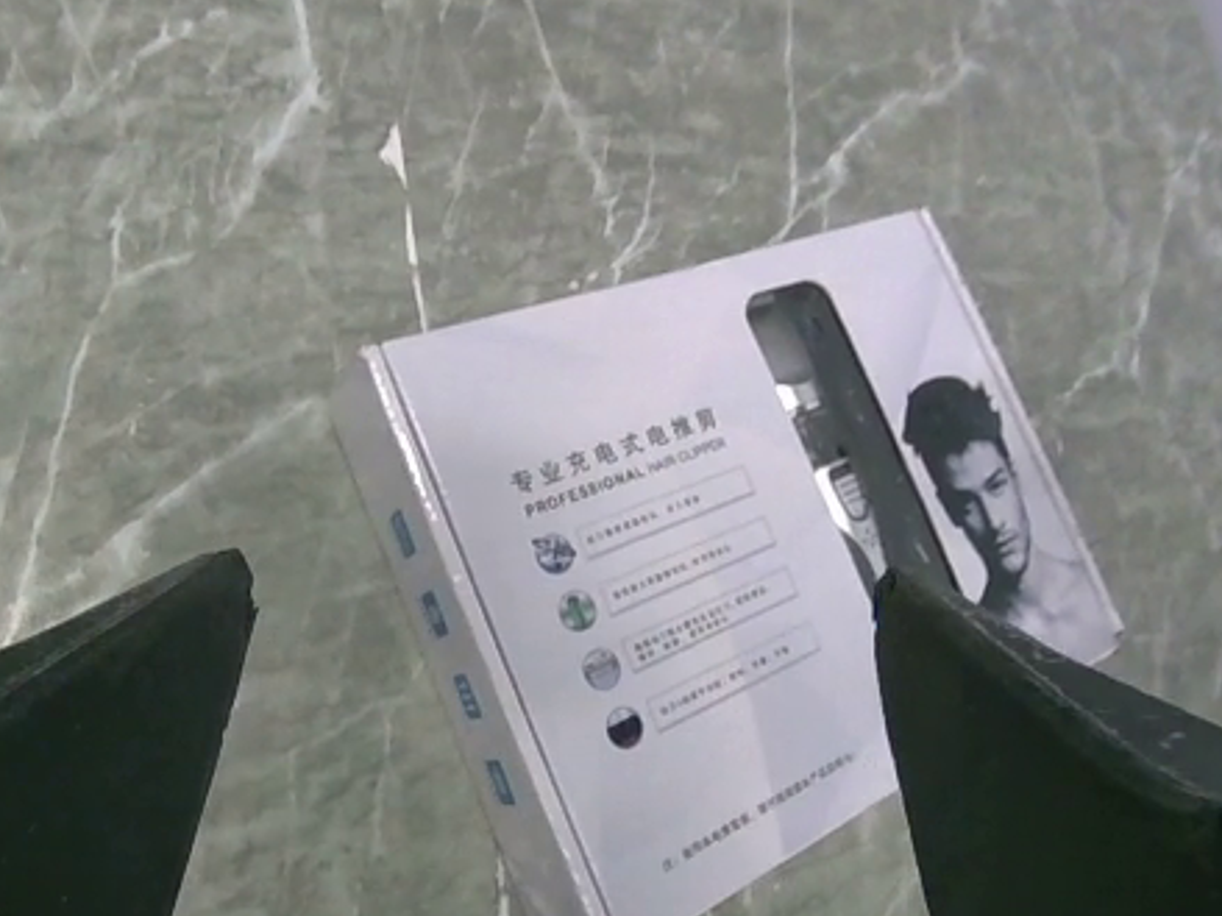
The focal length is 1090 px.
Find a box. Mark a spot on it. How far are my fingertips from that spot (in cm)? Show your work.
Where the fingertips would meet: at (559, 587), depth ≈ 14.9 cm
Box: at (647, 491), depth ≈ 37.8 cm
Ahead = object depth - fingertip depth = 37.8 - 14.9 = 22.9 cm
Right of the fingertips ≈ 2.1 cm
Down from the fingertips ≈ -0.6 cm
Straight-line distance = √(ahead² + right² + down²) = √(22.9² + 2.1² + (-0.6)²) = 23.0 cm
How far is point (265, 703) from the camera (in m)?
0.362
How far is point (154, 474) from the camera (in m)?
0.366
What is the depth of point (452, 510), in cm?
34.4
